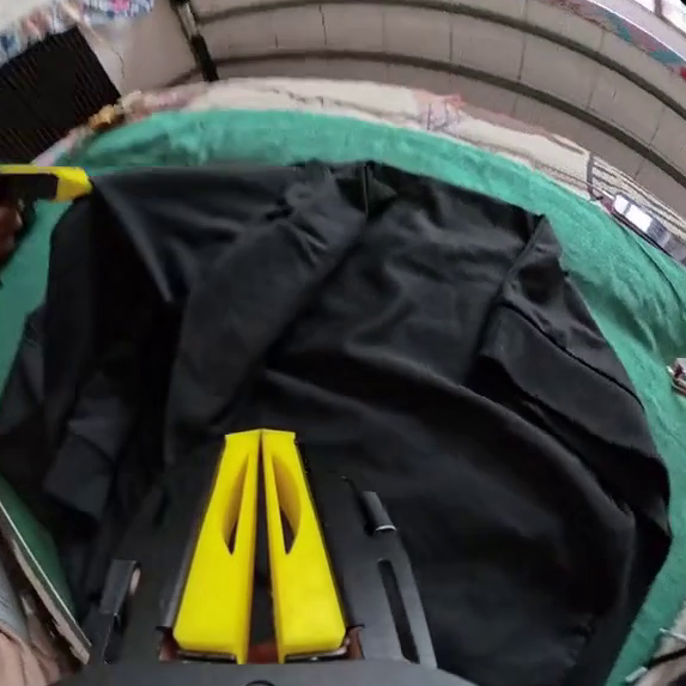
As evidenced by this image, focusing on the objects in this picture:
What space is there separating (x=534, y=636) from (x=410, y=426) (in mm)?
193

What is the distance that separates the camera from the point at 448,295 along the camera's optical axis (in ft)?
1.052

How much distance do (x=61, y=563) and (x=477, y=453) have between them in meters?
0.401

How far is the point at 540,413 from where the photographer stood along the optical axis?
0.839 ft

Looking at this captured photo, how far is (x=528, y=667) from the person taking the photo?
156mm

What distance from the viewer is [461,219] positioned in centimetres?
38.4

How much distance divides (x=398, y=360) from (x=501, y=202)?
0.875 ft

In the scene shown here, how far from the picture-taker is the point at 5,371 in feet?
1.093

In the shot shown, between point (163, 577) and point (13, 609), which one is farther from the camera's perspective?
point (13, 609)

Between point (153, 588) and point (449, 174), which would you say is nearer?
point (153, 588)

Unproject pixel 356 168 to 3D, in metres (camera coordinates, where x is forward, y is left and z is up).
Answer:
(0.416, -0.024, 0.222)

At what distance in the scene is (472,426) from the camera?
24.9cm

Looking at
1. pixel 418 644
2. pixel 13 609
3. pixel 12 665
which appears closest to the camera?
pixel 418 644

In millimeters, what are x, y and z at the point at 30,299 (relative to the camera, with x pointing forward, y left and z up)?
(409, 496, 113)

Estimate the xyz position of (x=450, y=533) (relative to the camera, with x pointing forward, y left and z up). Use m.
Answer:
(0.212, -0.083, -0.129)

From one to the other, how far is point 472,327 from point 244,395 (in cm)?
21.0

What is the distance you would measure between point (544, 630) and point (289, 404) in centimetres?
27.5

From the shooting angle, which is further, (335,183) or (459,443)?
(335,183)

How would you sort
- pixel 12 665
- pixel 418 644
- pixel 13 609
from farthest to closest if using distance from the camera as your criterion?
pixel 13 609, pixel 12 665, pixel 418 644

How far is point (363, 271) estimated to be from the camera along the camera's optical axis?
33.8cm

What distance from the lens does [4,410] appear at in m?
0.270

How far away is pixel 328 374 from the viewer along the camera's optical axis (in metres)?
0.283

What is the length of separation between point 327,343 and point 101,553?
0.930ft
